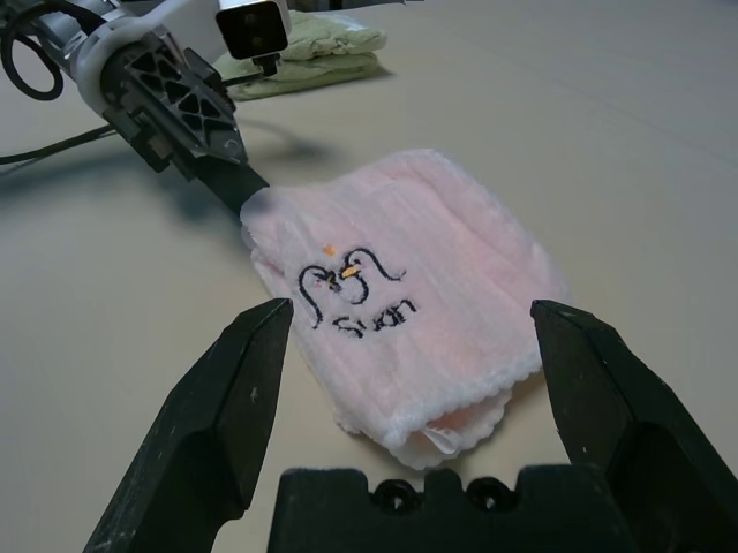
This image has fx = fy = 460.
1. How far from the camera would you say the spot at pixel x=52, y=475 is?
177 millimeters
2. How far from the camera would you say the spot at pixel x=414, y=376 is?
200 millimeters
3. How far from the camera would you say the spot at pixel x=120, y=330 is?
230 millimeters
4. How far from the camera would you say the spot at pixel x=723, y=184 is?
371 millimeters
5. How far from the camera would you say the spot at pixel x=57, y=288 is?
248 millimeters
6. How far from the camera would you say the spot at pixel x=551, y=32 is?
661 millimeters
